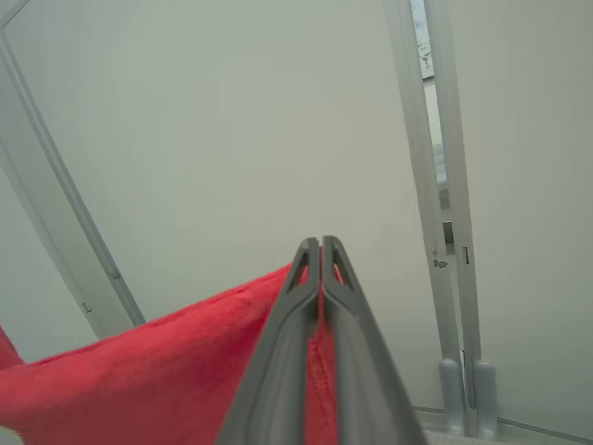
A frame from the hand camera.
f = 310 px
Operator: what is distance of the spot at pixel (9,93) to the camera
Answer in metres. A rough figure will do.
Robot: 0.86 metres
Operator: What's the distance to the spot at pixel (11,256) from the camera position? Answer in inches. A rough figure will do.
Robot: 33 inches
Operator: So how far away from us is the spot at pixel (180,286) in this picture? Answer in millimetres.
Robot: 890 millimetres
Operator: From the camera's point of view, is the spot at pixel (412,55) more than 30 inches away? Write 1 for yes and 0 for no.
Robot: 0
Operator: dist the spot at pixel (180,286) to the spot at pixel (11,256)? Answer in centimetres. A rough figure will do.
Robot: 47 centimetres
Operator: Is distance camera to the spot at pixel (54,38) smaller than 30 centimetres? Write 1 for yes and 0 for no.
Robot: 0
